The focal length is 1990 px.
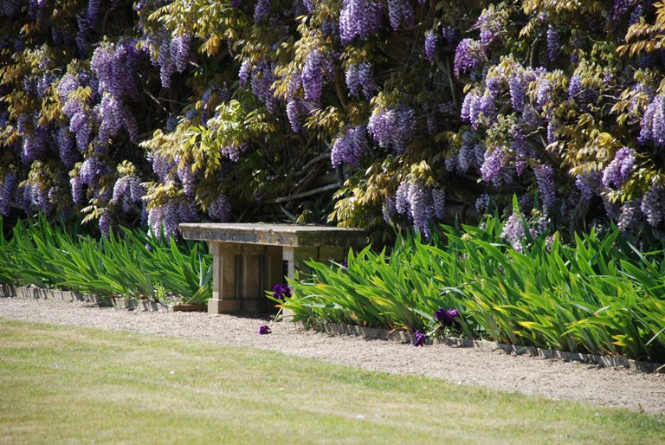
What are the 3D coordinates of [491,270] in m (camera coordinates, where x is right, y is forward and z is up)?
(0.96, 11.97, -0.29)

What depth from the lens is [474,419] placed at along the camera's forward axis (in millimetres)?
8078

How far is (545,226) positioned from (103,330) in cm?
301

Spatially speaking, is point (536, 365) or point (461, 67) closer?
point (536, 365)

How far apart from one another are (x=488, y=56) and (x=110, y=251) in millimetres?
4814

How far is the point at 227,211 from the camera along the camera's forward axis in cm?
1744

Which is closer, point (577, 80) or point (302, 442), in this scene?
point (302, 442)

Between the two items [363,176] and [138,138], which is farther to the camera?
[138,138]

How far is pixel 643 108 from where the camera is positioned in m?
11.7

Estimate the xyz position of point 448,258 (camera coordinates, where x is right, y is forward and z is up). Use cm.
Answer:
(75, 1276, -23)

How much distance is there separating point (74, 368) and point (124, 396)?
1518mm

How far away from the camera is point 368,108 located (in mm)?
15187

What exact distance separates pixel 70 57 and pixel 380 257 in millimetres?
9050

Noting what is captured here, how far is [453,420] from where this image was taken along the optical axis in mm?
8039

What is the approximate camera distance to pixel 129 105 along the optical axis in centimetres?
1992

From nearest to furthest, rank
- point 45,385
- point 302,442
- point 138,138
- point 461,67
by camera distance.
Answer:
point 302,442 < point 45,385 < point 461,67 < point 138,138

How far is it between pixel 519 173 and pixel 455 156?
0.92m

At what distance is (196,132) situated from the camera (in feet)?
55.4

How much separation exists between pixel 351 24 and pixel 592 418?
6882 mm

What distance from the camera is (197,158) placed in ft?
54.2

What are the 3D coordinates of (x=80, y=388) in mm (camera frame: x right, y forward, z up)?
(-1170, 9250, -771)

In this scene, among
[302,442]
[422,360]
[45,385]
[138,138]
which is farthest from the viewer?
[138,138]

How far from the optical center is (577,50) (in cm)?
1274
